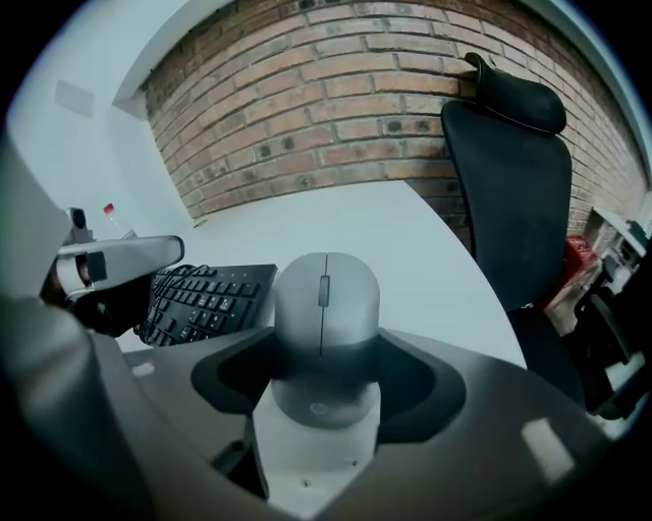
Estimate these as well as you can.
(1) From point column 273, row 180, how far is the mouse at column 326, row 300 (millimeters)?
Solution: 489
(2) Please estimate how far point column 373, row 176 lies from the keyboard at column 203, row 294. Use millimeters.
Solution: 466
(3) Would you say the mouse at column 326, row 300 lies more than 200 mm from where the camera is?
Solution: No.
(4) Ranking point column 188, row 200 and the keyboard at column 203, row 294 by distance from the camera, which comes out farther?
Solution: point column 188, row 200
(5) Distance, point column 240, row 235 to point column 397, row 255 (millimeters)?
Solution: 310
